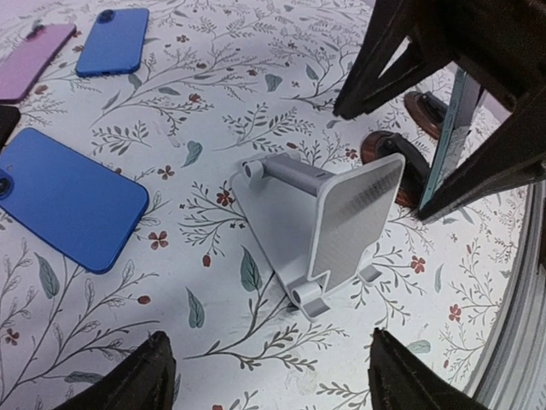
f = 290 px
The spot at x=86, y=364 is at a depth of 13.4 cm.
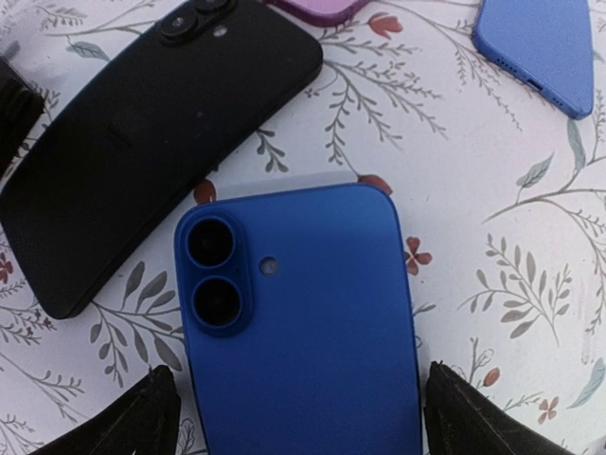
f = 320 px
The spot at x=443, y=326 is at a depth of 9.8 cm.
